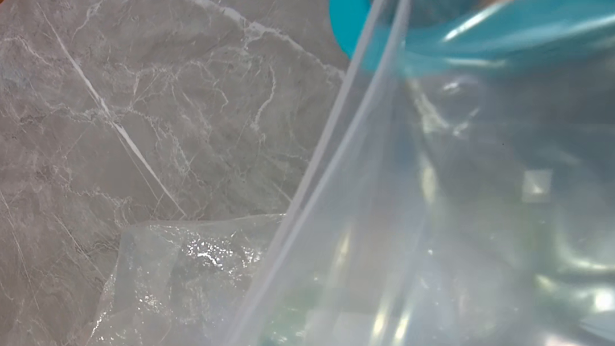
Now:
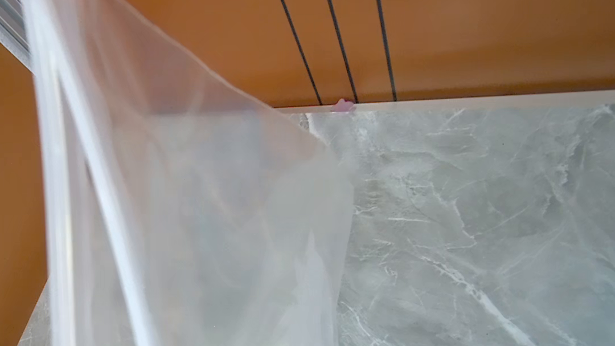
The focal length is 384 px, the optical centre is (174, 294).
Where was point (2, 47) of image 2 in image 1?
out of view
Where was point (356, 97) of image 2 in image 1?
out of view
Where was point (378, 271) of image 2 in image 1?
[128, 23]
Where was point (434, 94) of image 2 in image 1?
out of view
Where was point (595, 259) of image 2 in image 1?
out of view
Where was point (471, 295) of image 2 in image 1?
out of view
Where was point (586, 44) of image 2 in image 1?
out of view
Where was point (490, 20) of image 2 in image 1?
out of view
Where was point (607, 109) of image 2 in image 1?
out of view
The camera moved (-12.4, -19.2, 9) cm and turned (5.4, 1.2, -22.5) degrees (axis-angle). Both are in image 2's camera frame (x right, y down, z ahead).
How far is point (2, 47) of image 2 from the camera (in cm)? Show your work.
In image 1: out of view, so can't triangulate
Depth by eye: about 49.1 cm
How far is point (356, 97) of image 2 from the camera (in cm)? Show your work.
In image 1: out of view, so can't triangulate
Depth by eye: about 38.2 cm
